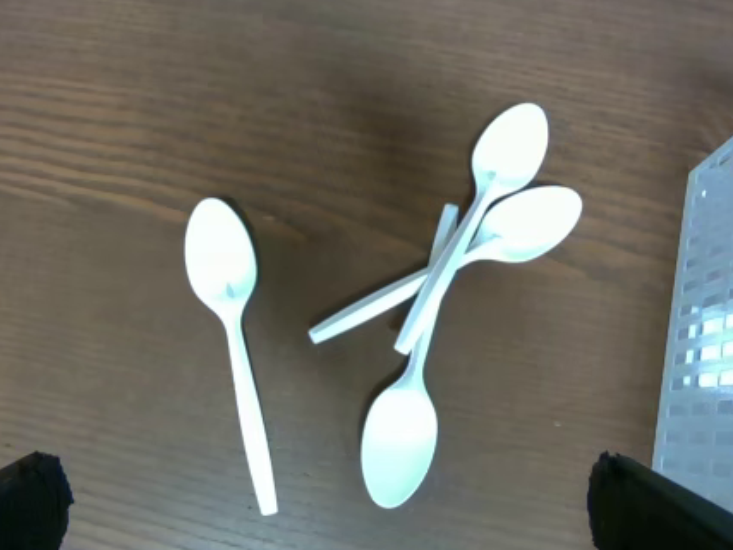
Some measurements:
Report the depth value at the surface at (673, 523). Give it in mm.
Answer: 75
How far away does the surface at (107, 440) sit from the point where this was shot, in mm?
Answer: 278
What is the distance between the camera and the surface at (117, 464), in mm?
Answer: 276
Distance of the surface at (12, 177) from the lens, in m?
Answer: 0.310
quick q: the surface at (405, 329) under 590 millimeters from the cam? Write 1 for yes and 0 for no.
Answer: 1
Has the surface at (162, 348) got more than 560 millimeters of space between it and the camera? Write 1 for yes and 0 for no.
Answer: 0
